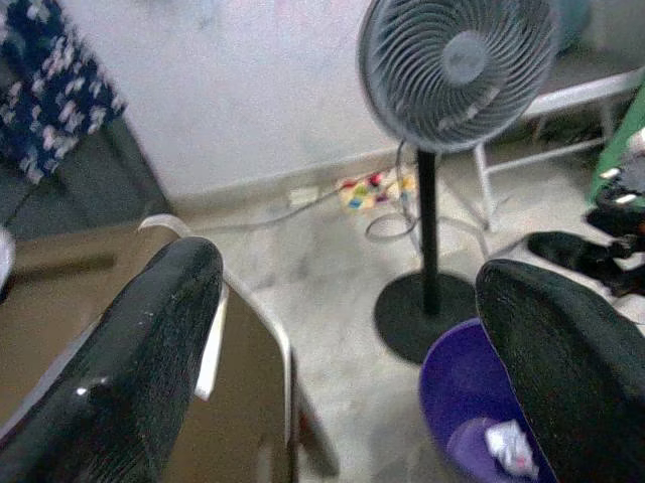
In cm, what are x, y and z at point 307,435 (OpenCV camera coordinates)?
(-2.8, 31.7, 67.4)

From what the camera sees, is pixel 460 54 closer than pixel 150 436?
No

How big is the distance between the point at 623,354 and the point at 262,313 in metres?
0.370

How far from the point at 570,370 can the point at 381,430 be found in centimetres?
86.7

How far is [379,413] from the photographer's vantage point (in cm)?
87.3

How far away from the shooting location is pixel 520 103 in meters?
0.569

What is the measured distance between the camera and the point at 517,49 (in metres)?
0.538

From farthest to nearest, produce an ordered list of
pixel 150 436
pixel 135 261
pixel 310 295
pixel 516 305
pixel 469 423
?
1. pixel 310 295
2. pixel 469 423
3. pixel 135 261
4. pixel 516 305
5. pixel 150 436

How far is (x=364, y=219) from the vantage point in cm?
132.6

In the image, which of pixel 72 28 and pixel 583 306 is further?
pixel 72 28

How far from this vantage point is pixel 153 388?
64 mm

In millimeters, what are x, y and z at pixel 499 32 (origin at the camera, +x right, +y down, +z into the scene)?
(226, -272, 525)

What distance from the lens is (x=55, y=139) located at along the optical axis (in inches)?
32.52

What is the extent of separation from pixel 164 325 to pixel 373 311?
3.329 feet

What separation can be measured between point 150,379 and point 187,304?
0.017m

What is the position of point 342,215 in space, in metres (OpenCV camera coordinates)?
(0.057, -0.088, 1.358)

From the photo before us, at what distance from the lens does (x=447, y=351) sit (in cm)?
66.8

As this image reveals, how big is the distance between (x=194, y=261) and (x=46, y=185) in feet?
3.222

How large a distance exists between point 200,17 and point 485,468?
128.2 cm

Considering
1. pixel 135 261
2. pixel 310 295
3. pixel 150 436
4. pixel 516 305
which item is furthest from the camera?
pixel 310 295

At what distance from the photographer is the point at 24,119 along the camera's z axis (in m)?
0.771

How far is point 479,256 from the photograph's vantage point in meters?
1.126

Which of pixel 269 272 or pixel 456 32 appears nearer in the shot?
pixel 456 32
